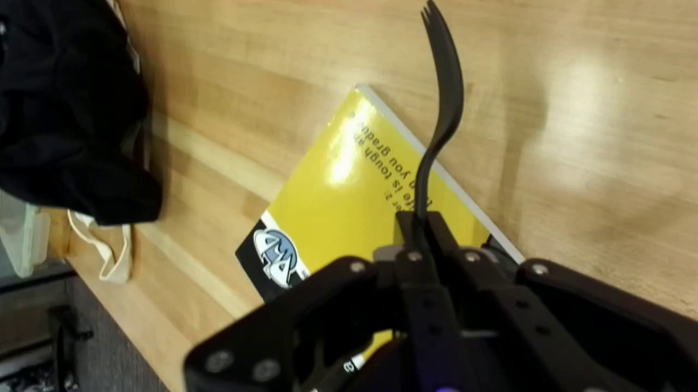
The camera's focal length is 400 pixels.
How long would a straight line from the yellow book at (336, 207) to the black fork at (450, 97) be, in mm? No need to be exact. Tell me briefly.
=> ~142 mm
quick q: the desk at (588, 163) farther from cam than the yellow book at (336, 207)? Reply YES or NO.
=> NO
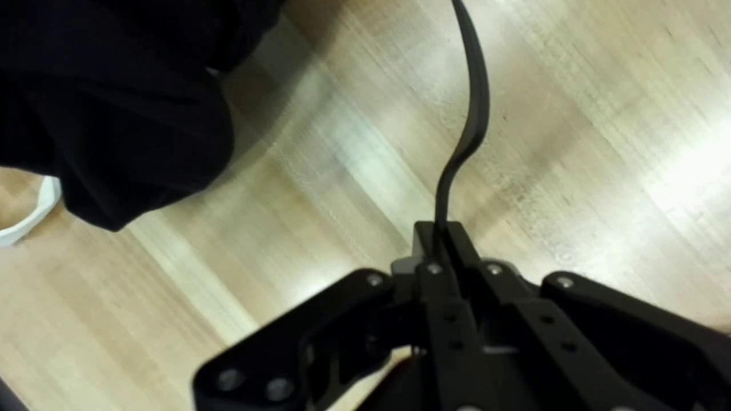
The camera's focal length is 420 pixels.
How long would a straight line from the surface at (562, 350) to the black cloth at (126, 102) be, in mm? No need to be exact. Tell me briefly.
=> ~148 mm
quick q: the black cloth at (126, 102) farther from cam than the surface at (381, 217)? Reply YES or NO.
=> NO
